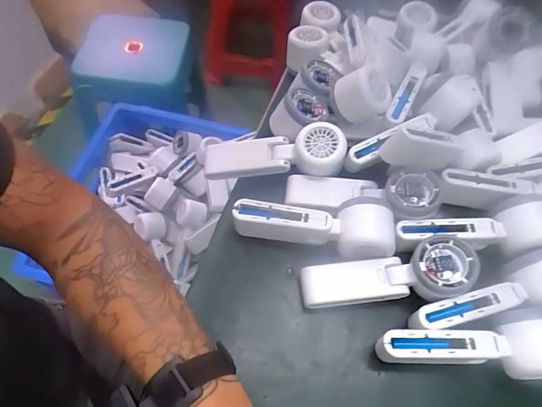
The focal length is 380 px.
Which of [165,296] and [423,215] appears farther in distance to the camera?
[423,215]

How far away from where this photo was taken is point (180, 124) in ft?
2.869

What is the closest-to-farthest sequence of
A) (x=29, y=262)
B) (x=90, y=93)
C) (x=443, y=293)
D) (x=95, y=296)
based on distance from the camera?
(x=95, y=296) → (x=443, y=293) → (x=29, y=262) → (x=90, y=93)

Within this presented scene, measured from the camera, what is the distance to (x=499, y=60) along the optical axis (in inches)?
19.53

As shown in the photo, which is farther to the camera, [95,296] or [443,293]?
[443,293]

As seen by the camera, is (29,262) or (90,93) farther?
(90,93)

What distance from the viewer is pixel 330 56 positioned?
50.6 centimetres

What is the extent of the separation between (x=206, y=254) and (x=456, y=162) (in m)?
0.293

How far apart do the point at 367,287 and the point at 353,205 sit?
8.3 cm

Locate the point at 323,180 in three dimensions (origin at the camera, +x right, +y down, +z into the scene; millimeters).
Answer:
(60, -26, 430)

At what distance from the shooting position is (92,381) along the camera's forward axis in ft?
1.485

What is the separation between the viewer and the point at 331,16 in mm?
528

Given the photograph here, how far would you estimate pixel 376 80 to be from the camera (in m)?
0.430

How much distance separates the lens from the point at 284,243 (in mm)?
412

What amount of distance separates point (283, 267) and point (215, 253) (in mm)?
75

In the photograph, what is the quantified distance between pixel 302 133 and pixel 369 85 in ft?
0.319

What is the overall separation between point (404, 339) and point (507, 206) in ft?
0.602

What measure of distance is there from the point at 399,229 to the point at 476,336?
11.8 cm

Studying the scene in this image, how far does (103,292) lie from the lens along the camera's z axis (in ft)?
1.014

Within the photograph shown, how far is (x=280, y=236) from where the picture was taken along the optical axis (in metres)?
0.409

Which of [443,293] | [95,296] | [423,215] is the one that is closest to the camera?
[95,296]

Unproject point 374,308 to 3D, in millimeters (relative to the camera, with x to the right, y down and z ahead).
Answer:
(107, 108, 386)

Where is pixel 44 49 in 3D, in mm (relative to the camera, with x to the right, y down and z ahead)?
(-727, -497, 1211)
